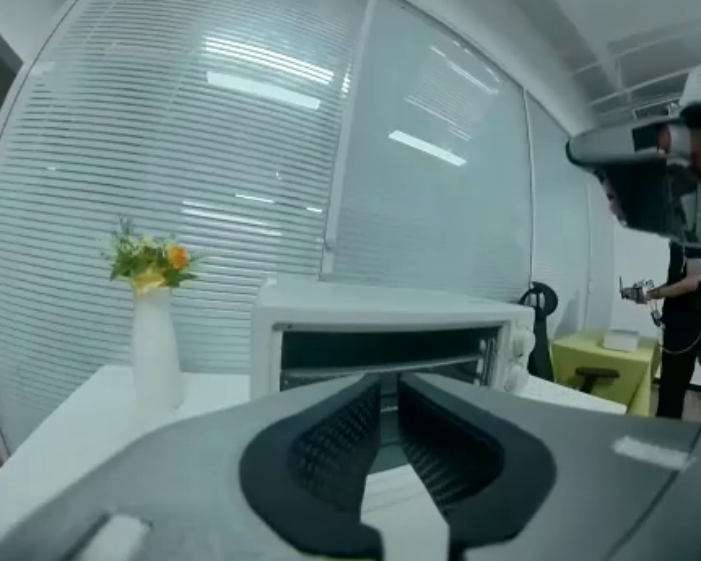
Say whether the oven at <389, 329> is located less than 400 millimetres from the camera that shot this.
yes

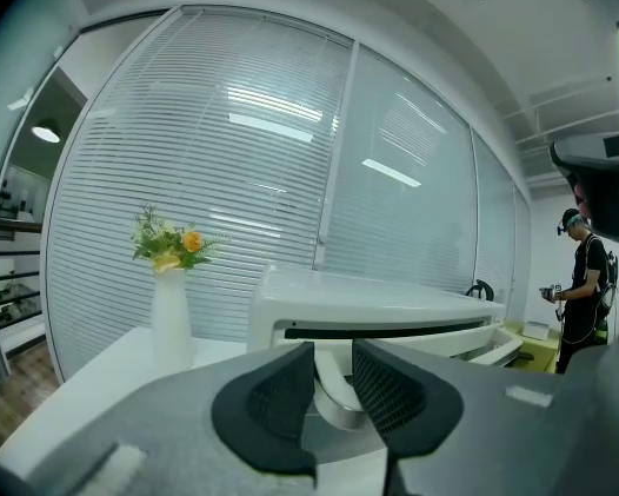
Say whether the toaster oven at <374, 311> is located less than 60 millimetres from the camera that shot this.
no

